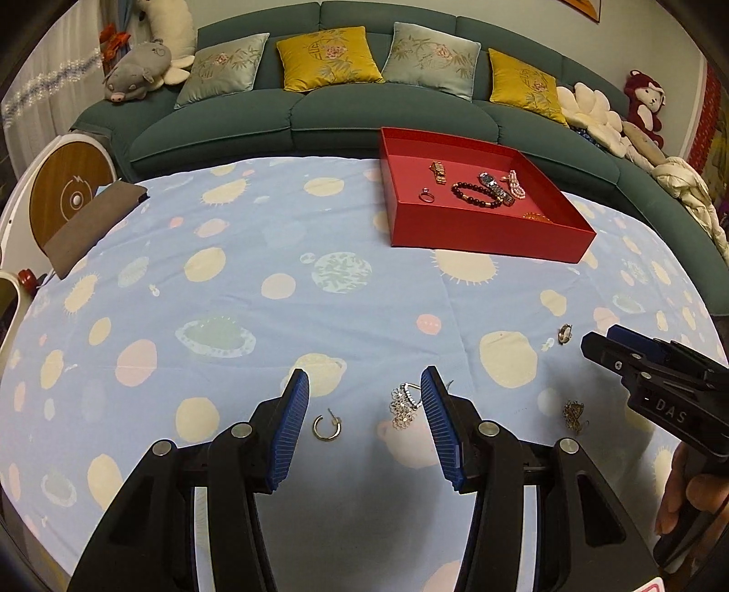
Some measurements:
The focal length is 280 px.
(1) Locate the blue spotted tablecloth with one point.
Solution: (228, 292)
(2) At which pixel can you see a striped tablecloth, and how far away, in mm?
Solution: striped tablecloth not found
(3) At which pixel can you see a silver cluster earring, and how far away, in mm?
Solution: (404, 405), 171 millimeters
